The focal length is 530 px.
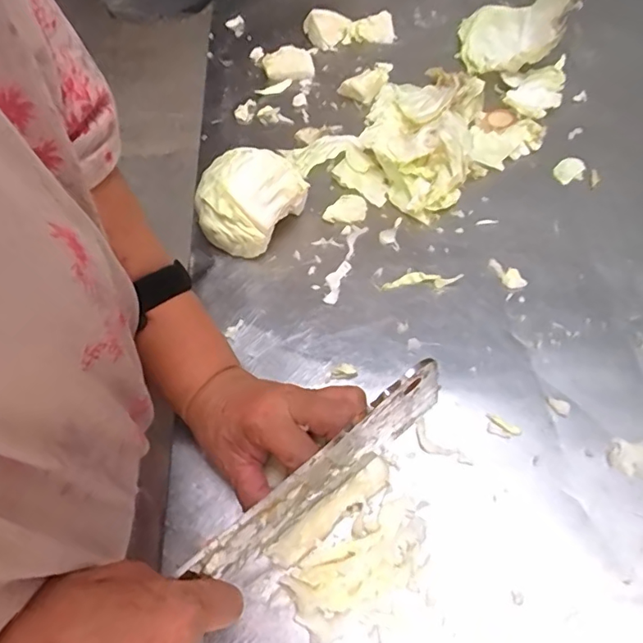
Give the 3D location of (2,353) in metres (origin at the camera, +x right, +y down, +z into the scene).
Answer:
(-0.107, 0.011, 0.177)

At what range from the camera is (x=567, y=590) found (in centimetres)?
33.1

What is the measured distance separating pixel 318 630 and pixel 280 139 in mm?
442

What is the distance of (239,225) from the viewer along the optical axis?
443 mm

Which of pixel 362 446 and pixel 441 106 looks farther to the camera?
pixel 441 106

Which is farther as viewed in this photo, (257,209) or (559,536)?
(257,209)

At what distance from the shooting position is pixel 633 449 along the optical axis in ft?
1.21

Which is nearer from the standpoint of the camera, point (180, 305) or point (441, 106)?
point (180, 305)

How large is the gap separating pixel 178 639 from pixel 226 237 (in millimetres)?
316

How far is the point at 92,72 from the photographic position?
1.003 ft

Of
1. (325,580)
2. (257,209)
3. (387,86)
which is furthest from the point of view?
(387,86)

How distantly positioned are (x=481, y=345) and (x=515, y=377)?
0.04m

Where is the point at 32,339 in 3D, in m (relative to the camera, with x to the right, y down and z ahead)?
(-0.102, 0.006, 0.186)

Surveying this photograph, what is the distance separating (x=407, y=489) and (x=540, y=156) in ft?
1.16

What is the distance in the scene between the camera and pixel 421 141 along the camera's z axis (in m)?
0.49

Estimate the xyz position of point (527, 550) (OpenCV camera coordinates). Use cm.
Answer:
(13.5, 15.0, 34.4)

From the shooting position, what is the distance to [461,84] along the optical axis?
20.62 inches

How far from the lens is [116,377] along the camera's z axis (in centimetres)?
24.8

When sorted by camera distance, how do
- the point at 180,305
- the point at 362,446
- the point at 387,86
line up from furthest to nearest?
1. the point at 387,86
2. the point at 180,305
3. the point at 362,446

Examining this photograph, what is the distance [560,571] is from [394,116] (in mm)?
424

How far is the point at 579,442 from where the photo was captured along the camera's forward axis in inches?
14.78

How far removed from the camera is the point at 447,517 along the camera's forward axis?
0.35 metres

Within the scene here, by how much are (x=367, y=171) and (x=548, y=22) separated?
10.90 inches
